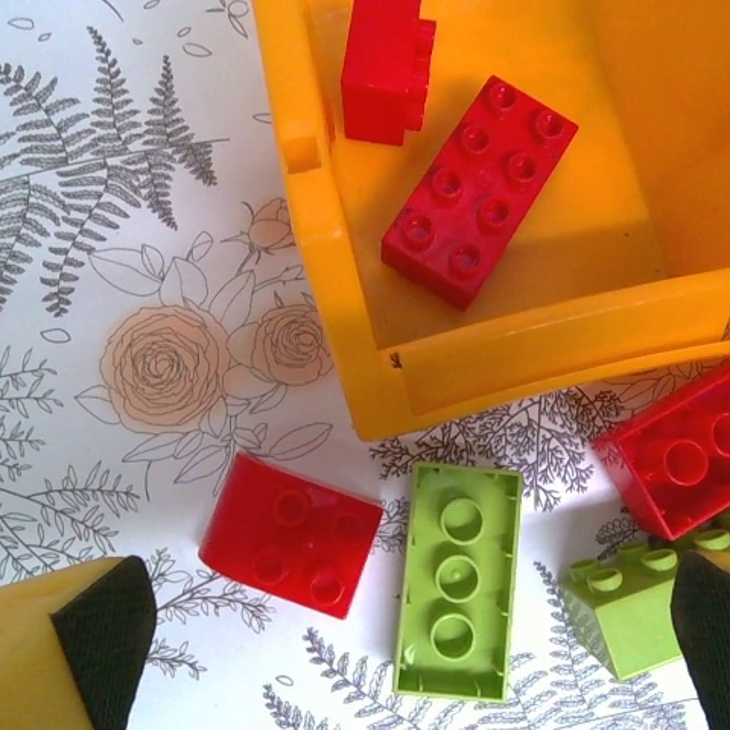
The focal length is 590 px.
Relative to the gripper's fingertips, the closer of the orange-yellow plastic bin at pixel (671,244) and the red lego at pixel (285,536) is the red lego.
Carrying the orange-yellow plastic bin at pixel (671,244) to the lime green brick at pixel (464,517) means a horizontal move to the left in the frame.
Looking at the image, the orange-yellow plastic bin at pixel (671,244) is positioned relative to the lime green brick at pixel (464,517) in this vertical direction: up.
